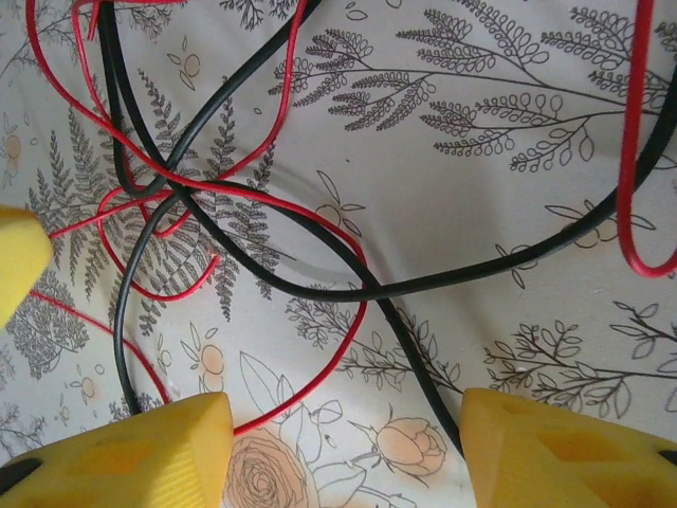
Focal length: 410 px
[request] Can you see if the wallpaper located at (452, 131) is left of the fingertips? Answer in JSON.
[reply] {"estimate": false}
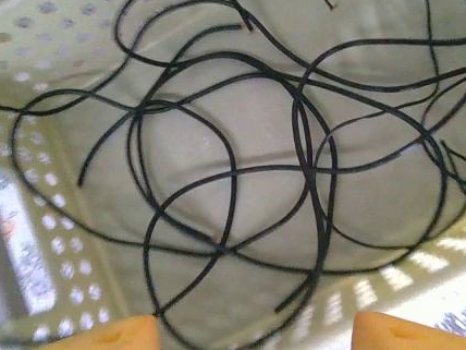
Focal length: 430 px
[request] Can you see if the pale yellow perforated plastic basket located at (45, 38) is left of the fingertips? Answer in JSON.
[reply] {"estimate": true}
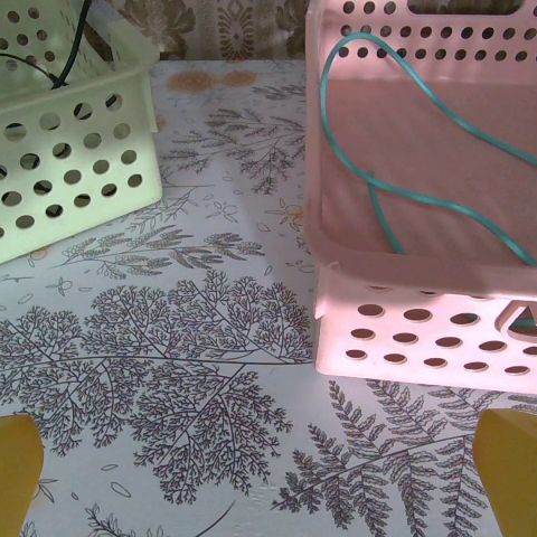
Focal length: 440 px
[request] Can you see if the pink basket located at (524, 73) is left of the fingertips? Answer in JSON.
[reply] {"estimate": false}
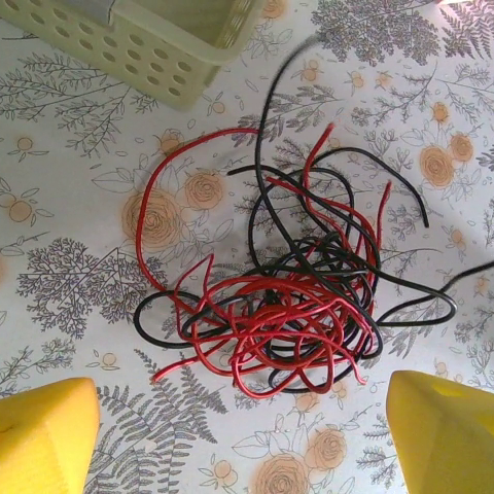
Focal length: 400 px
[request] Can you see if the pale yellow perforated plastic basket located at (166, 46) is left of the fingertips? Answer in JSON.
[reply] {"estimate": true}
